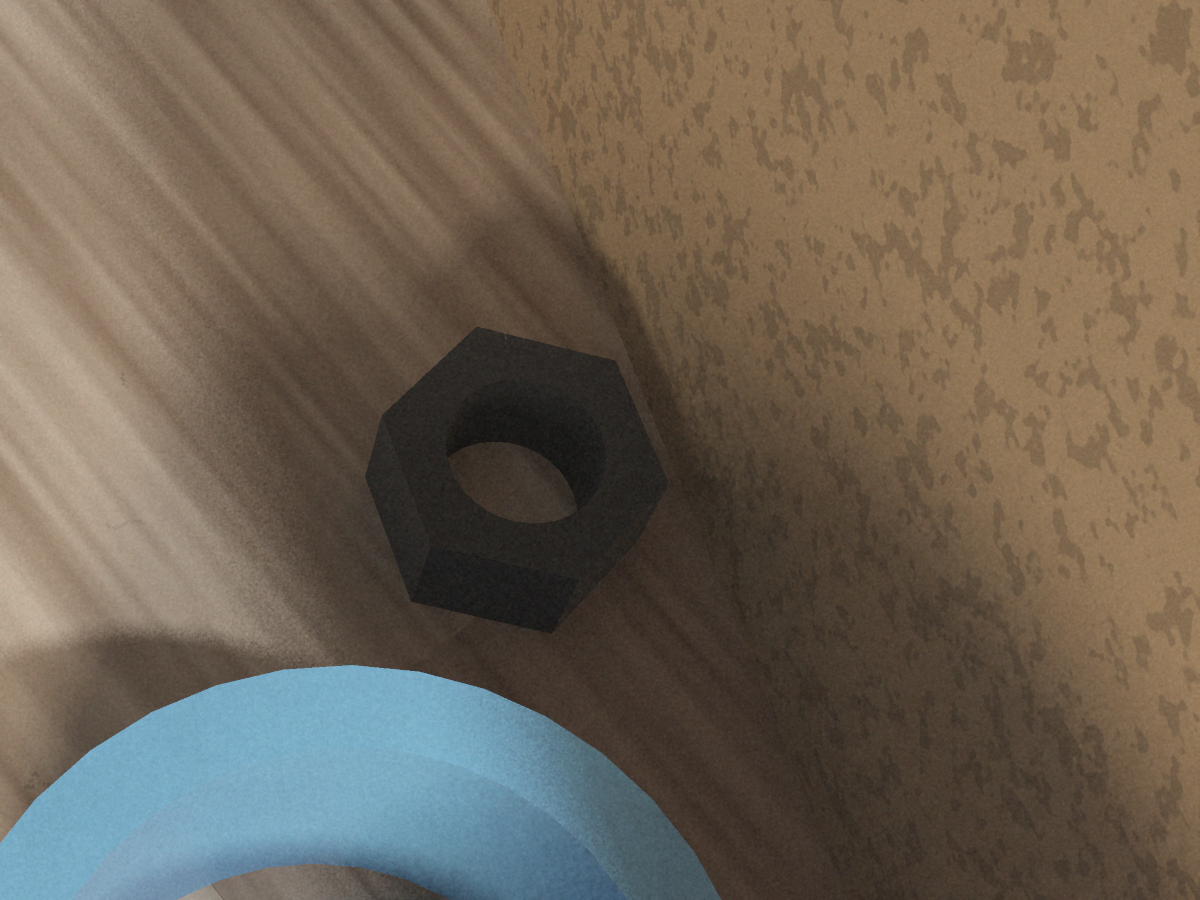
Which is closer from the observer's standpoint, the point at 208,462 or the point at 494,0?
the point at 208,462

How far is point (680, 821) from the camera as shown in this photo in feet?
1.037

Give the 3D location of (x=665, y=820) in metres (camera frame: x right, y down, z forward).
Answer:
(0.008, 0.046, 0.264)

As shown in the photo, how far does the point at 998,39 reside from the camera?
0.762 ft

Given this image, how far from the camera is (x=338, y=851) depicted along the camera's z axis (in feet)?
0.970

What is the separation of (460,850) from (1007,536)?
8.7 cm

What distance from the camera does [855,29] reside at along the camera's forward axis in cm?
26.1

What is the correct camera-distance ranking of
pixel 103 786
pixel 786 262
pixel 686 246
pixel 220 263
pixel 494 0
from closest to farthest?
pixel 103 786, pixel 786 262, pixel 686 246, pixel 220 263, pixel 494 0

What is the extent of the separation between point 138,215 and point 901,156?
0.468 feet

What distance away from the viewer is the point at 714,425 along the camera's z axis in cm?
32.6

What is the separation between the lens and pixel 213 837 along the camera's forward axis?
0.276 metres

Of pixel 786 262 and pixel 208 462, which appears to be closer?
pixel 786 262

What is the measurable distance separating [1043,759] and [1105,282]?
0.064 meters

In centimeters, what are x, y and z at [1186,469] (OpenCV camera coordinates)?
(6.0, 0.2, 21.7)

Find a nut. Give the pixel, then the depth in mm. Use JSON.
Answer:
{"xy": [540, 418], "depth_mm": 332}

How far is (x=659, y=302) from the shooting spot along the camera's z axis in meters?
0.336

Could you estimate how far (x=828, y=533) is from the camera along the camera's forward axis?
0.297m

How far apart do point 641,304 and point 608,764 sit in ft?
0.329
